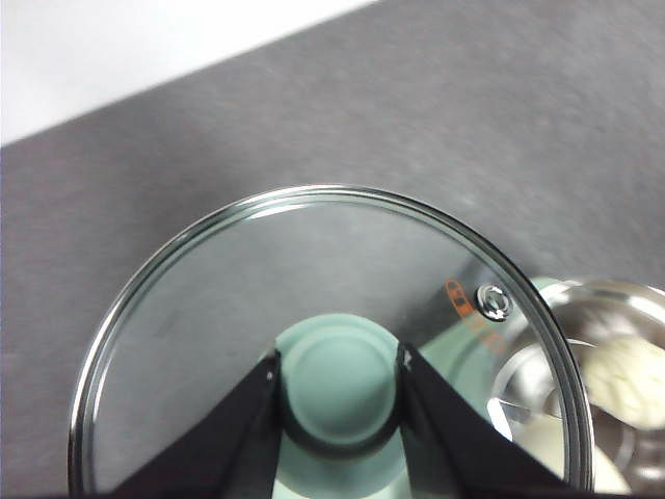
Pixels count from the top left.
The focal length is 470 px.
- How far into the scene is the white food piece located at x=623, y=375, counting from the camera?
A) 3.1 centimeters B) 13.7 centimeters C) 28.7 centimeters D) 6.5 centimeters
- C
